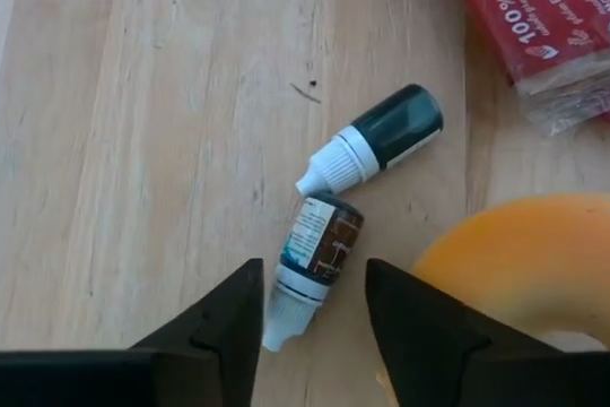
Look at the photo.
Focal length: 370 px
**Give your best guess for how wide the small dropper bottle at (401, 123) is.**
18 mm

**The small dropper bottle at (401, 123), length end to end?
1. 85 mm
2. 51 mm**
2. 51 mm

